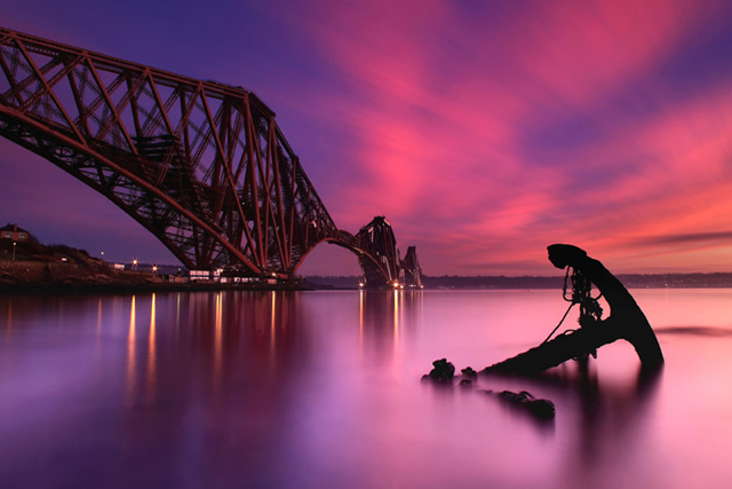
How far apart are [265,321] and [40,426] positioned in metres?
16.7

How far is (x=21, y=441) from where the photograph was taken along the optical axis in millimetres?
5467

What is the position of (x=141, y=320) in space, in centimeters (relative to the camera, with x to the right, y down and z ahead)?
(-1045, 349, 2103)

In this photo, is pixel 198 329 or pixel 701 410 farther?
pixel 198 329

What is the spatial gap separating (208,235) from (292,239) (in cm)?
2258

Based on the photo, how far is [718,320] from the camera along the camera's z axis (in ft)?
101

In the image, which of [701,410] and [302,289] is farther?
[302,289]

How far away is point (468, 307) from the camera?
149ft

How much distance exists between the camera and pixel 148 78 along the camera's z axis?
41.4m

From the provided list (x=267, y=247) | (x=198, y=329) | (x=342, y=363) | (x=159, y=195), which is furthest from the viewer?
(x=267, y=247)

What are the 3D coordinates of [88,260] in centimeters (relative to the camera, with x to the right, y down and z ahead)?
(-4364, 250, 7074)

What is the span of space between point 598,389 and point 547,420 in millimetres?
2969

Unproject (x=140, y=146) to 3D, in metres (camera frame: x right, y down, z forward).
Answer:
(-20.73, -9.01, 41.10)

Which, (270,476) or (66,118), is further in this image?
(66,118)

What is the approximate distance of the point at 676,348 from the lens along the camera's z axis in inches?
645

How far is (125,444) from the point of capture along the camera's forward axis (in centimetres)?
532

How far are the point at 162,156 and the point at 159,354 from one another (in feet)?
110

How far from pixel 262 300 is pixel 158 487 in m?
38.8

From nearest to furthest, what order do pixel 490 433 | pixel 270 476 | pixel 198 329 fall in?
pixel 270 476, pixel 490 433, pixel 198 329

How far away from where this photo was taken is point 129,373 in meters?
9.64

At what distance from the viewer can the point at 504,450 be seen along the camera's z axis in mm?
5458

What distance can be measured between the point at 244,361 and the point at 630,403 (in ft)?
27.5

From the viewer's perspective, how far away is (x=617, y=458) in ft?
17.6
